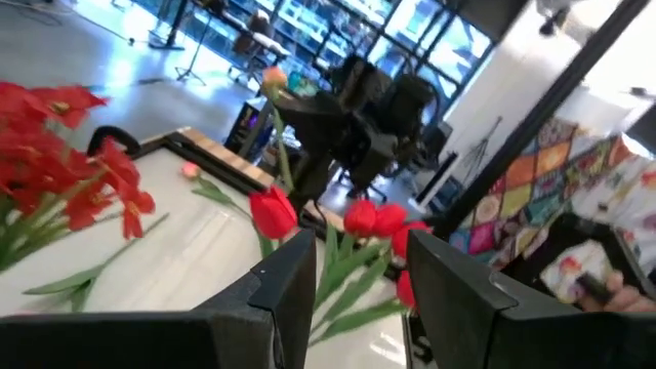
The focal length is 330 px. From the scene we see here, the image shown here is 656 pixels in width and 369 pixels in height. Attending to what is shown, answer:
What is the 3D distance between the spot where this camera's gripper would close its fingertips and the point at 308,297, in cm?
2.9

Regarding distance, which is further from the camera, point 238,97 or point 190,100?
point 238,97

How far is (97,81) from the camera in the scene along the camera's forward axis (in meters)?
2.547

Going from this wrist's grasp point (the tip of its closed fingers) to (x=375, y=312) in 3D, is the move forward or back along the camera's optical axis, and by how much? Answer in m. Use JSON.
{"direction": "forward", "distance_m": 0.192}

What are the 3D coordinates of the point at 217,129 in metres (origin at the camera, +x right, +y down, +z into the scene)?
(-1.033, -0.527, 3.010)

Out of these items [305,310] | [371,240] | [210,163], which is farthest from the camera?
[210,163]

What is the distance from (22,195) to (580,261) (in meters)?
2.778

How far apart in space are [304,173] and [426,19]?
4.626 meters

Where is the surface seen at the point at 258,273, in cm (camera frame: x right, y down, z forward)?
(-1.6, 1.9, 7.4)

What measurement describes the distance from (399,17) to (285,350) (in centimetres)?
490.6

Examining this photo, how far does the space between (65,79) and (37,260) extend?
2541mm

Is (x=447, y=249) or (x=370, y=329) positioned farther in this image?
(x=370, y=329)

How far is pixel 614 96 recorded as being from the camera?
3.489m

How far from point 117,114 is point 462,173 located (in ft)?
12.537

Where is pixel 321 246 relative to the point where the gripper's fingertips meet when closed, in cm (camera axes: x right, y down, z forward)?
(-3.6, 13.2, 74.7)

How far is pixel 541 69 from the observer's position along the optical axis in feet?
13.342

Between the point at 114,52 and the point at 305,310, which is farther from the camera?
the point at 114,52

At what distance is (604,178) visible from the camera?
90.69 inches

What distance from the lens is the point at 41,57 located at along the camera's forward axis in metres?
2.376

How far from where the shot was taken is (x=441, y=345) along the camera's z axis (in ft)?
0.266

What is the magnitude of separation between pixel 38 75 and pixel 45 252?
2.480 meters

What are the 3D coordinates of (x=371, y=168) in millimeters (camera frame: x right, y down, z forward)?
(46, -22, 384)

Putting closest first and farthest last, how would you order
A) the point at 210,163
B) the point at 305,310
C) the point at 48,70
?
the point at 305,310, the point at 210,163, the point at 48,70

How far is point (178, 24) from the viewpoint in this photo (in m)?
4.027

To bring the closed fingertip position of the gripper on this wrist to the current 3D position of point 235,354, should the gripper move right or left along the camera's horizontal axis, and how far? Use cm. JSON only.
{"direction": "left", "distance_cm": 2.2}

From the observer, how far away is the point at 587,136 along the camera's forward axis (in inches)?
102.37

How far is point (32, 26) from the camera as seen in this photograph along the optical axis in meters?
2.668
